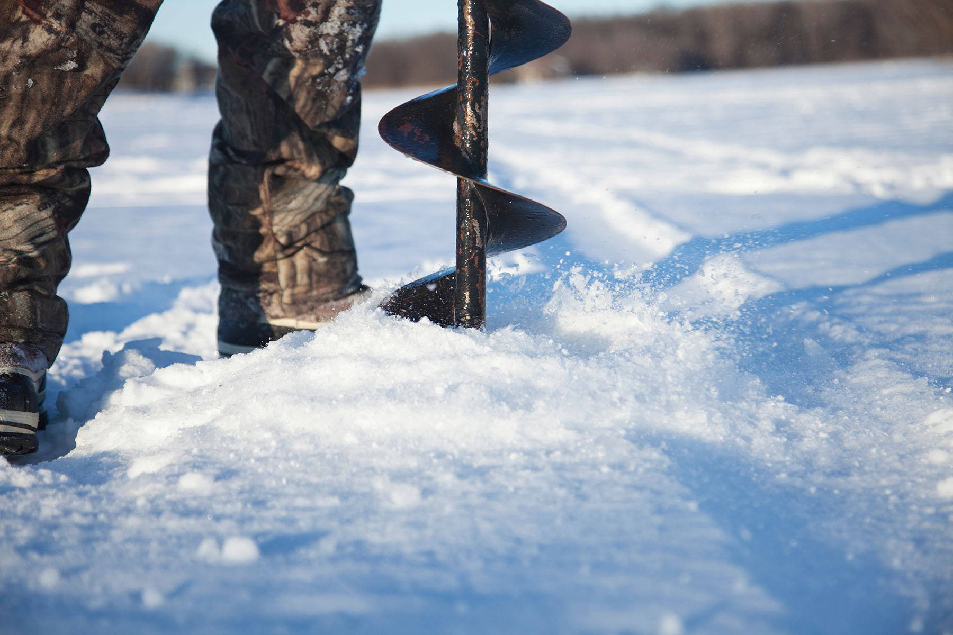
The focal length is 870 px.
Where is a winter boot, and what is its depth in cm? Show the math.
Position in the image: (273, 328)
Opposite edges: (218, 336), (369, 296)
Span in the image = sqrt((369 - 218)^2 + (336 - 296)^2) = 156 px
True span: about 21.0 cm
Distance from the camera = focal length * true span / span in the image = 870 * 21.0 / 156 = 117.1 cm
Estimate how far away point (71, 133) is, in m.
1.096
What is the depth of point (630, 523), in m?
1.013
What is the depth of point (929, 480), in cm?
103.5
